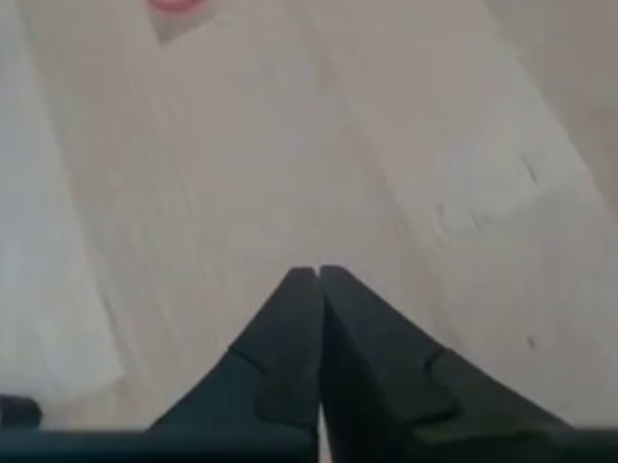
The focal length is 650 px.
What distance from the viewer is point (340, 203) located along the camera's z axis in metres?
0.183

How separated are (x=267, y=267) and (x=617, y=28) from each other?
4.44 inches

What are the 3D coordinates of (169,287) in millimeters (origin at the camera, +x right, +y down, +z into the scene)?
(-42, 16, 191)

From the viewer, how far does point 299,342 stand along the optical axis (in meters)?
0.077

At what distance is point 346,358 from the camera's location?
8.5 cm

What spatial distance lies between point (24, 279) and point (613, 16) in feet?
0.625

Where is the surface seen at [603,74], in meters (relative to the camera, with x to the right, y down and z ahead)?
(0.076, -0.041, 0.171)

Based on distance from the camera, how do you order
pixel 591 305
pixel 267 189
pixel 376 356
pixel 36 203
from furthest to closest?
pixel 36 203, pixel 267 189, pixel 591 305, pixel 376 356

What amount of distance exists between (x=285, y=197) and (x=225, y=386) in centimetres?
12.4

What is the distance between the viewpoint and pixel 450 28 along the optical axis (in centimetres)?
18.5

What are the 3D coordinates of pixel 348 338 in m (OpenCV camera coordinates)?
(0.005, 0.013, 0.083)

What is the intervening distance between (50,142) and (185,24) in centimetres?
6.1

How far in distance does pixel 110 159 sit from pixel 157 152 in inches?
0.69

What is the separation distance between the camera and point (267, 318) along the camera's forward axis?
0.275 feet

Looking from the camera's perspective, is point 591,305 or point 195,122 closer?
point 591,305

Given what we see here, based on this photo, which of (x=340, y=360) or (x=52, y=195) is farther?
(x=52, y=195)

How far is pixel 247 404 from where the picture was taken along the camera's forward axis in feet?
0.205

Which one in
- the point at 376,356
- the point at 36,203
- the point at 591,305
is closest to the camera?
the point at 376,356

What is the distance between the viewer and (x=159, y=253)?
0.638ft

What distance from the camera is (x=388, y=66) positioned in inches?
7.38

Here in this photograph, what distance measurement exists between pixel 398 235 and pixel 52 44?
14.3cm

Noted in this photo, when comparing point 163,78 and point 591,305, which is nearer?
point 591,305

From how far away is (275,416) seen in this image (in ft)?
0.199
